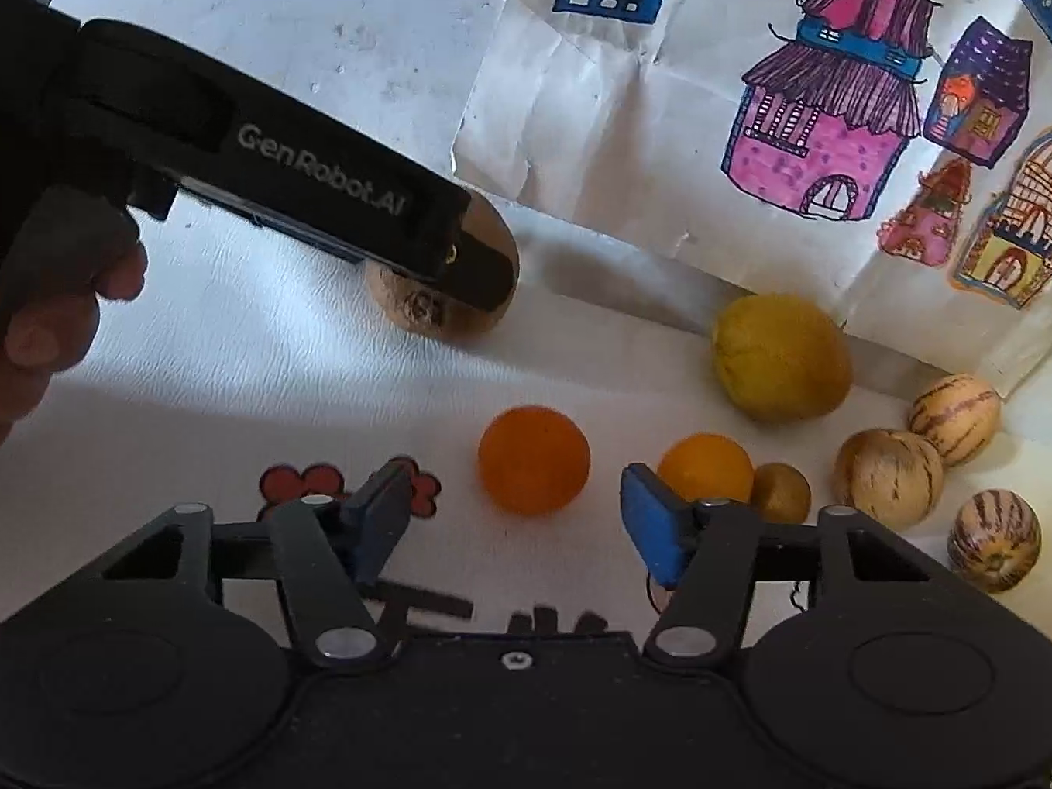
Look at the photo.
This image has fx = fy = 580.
Prompt: Were the small golden fruit at pixel (782,490) and the kiwi swapped, would the camera then see the small golden fruit at pixel (782,490) to the left or right of the kiwi?
(A) left
(B) right
Response: A

Prompt: With pixel columns counted from the left edge, is the lemon's column minus the centre column positive or negative?
(A) negative
(B) positive
Response: B

Prompt: Reading the objects left to right like words in a sentence, does the kiwi come after or before the small golden fruit at pixel (782,490)?
(A) after
(B) before
Response: B

Prompt: Suppose the image is rotated 180 degrees. Which of the kiwi or the small golden fruit at pixel (782,490) would end up nearer the bottom edge?
(A) the small golden fruit
(B) the kiwi
Response: B

Prompt: If we want the lemon and the orange at pixel (534,459) less likely to touch, which way should the lemon be nudged sideways in the picture, left or right?
(A) left
(B) right
Response: B

Prompt: Ranking the objects by how close they appear to the image's bottom edge, closest first, does the lemon rank above the small golden fruit at pixel (782,490)?
(A) yes
(B) no
Response: B

